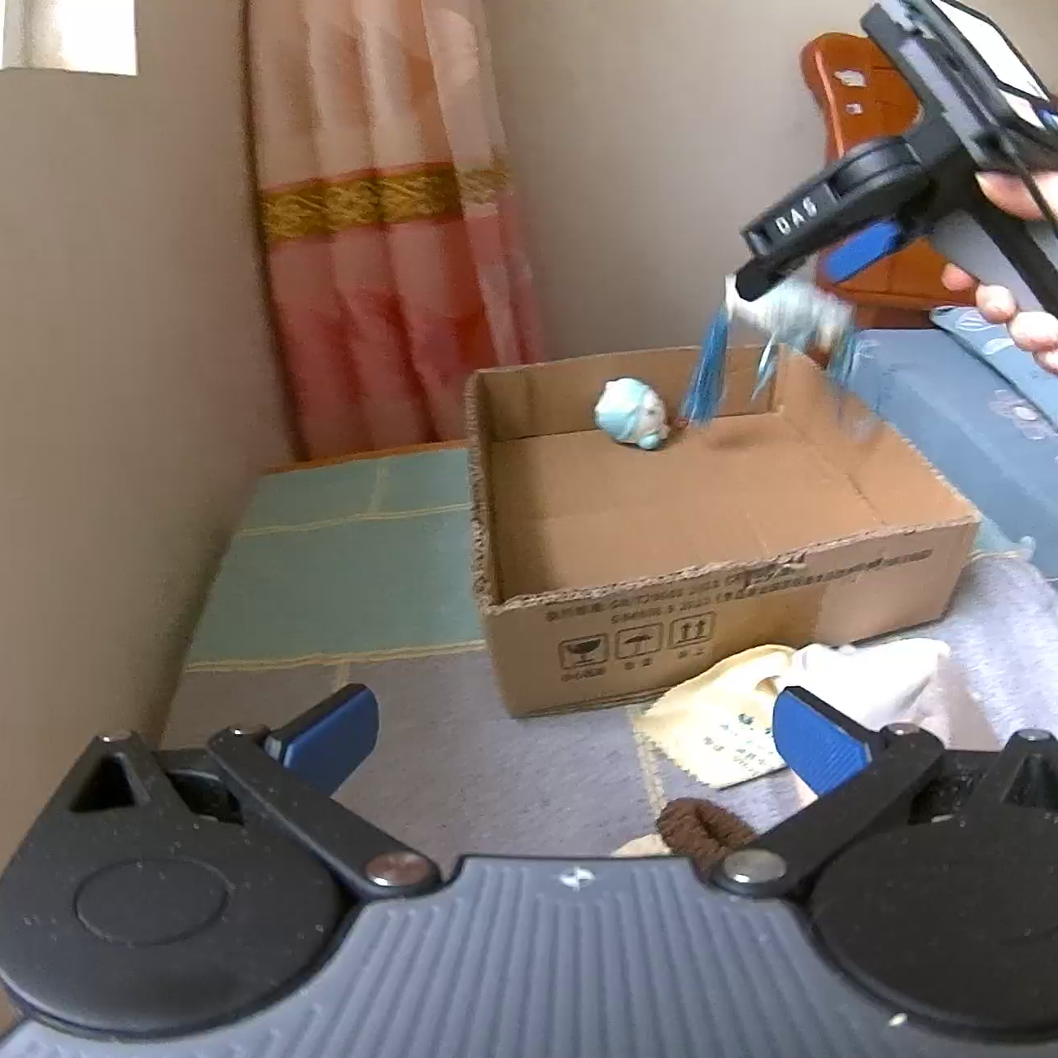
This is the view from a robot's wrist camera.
### The cardboard box at (797, 523) — depth? Round it.
About 36 centimeters

### How far is the blue doll at (630, 409) from me, looking through this camera? Round it.
About 41 centimeters

### teleop here, will the blue doll at (630, 409) fit between the pads at 10 centimeters open? Answer yes or no.
Yes

### In terms of depth, which comes first from the camera: the brown scrunchie at (702, 832) or the wooden headboard at (865, 101)?
The brown scrunchie

